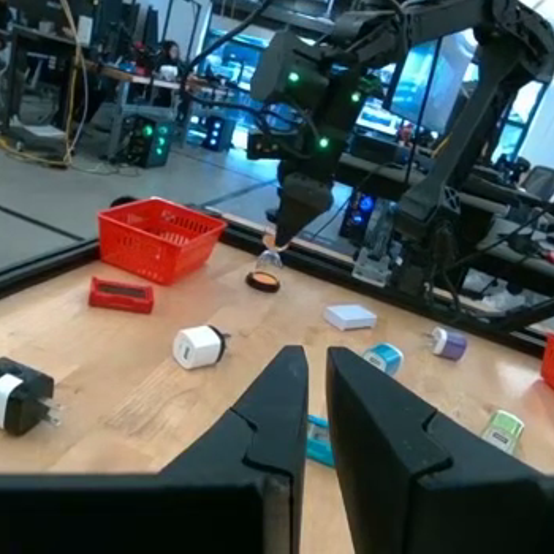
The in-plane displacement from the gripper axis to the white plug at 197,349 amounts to 7.0 cm to the left and 15.0 cm down.
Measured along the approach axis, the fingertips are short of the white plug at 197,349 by 28.7 cm.
